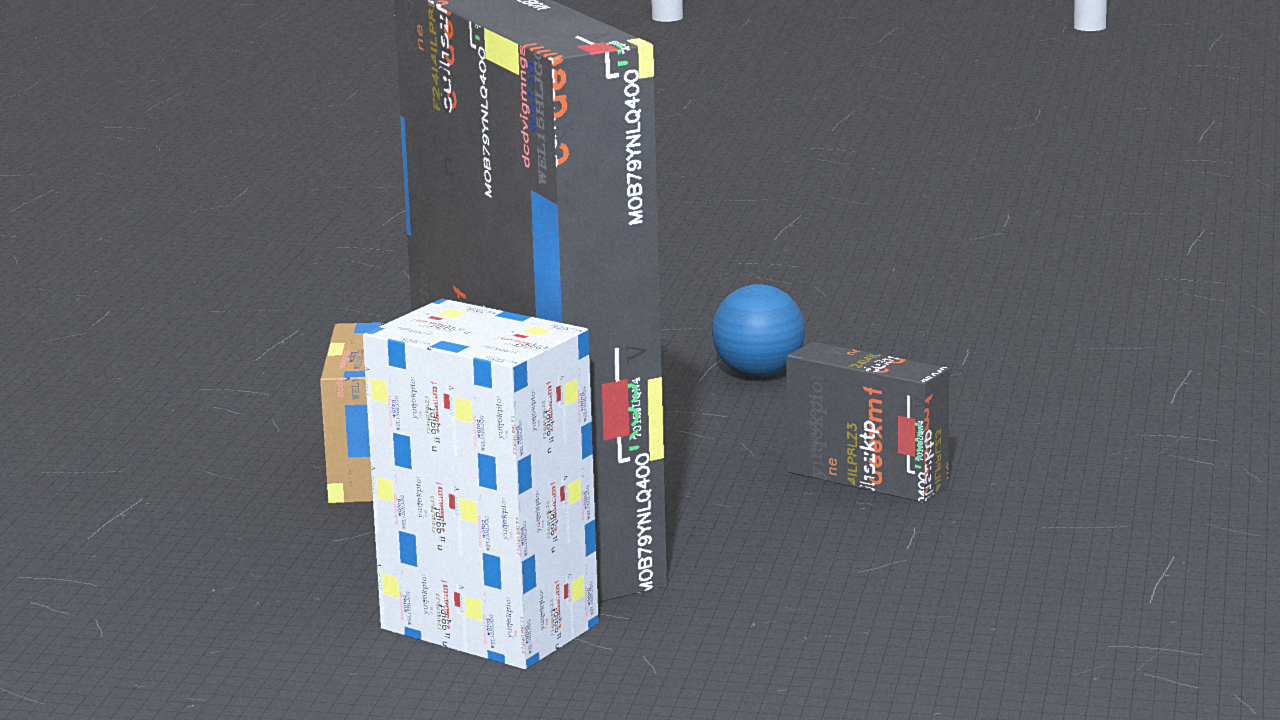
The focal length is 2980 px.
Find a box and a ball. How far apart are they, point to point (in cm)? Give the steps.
Box: at (868, 421), depth ~ 163.2 cm
Ball: at (757, 330), depth ~ 178.6 cm
Difference across the image ~ 7.5 cm
Depth difference = 178.6 - 163.2 = 15.4 cm
Distance = sqrt(difference across the image**2 + depth difference**2) = sqrt(7.5**2 + 15.4**2) = 17.1 cm
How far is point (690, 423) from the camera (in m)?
1.750
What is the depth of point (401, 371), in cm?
143.3
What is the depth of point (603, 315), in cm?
146.7
